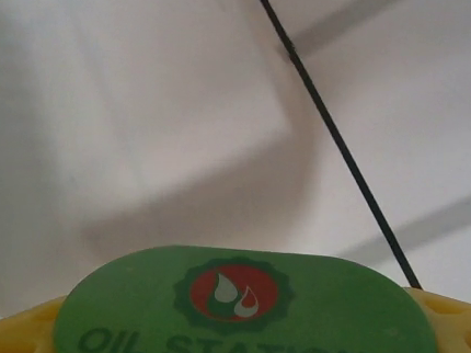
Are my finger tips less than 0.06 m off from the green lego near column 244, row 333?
Yes.

